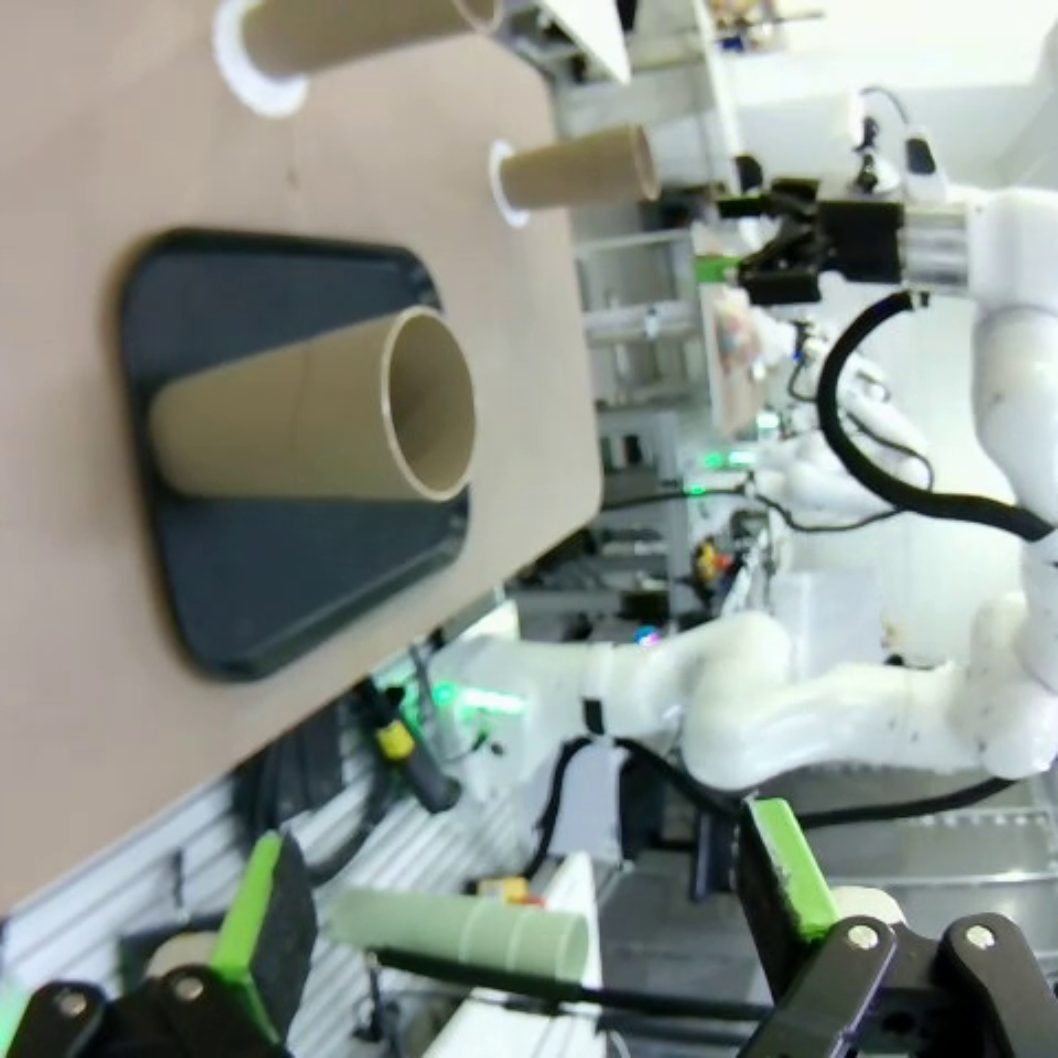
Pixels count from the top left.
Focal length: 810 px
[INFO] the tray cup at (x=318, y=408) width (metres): 0.074
